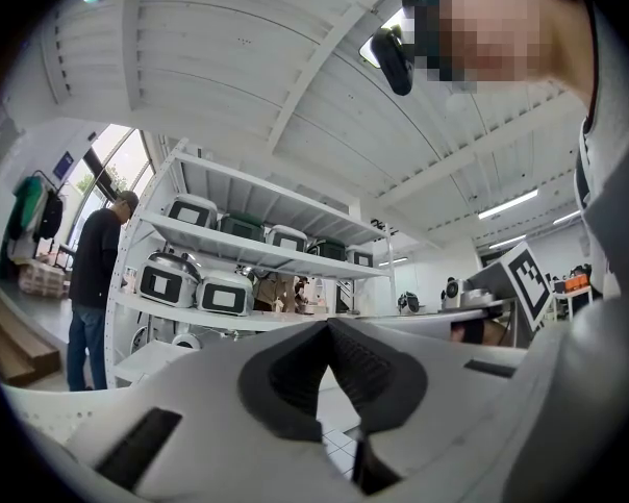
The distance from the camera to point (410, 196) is 2.3 m.
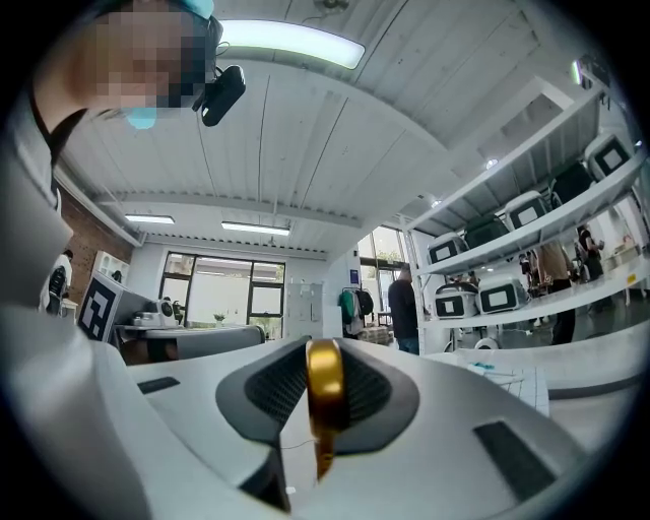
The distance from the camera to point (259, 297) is 3.6 m.
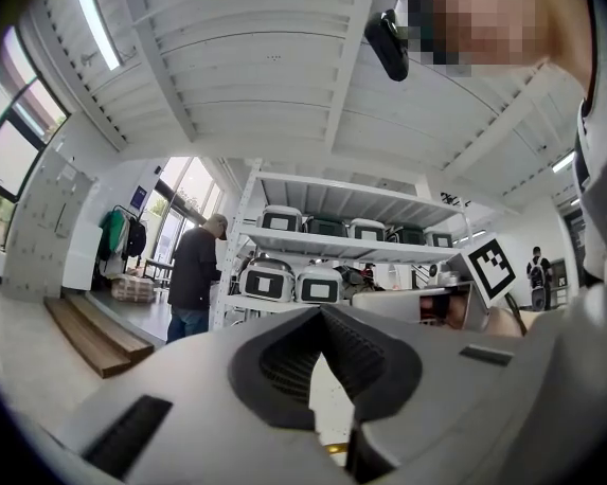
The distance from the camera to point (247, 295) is 0.9 m.
